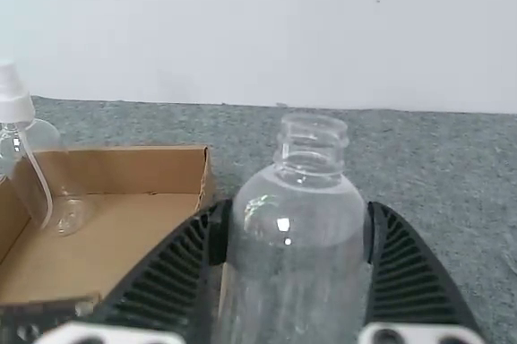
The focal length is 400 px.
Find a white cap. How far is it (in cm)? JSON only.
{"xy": [16, 107], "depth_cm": 26.8}
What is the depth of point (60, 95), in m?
0.497
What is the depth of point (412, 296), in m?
0.088
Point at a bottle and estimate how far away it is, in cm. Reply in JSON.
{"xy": [293, 279], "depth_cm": 11.6}
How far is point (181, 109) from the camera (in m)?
0.484
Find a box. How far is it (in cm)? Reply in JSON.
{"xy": [144, 188], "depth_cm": 36.2}
